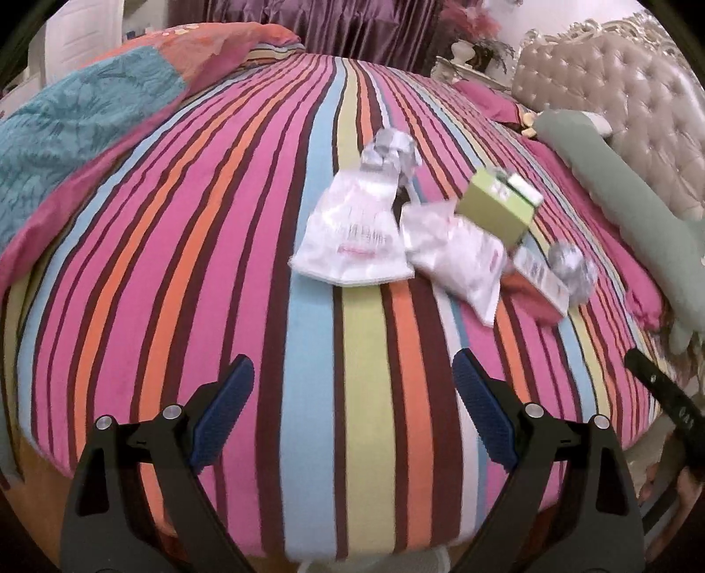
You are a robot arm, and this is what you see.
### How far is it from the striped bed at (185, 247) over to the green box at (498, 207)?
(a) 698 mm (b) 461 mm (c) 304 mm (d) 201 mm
c

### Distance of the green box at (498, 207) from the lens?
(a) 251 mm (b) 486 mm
a

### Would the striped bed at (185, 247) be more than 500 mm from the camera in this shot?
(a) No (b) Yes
a

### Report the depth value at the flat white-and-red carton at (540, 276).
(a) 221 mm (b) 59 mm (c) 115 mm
a

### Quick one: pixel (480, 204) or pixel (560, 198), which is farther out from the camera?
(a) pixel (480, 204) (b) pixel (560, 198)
b

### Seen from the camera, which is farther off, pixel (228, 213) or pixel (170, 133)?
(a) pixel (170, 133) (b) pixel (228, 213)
a

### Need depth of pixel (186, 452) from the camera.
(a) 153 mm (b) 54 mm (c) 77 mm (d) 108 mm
b

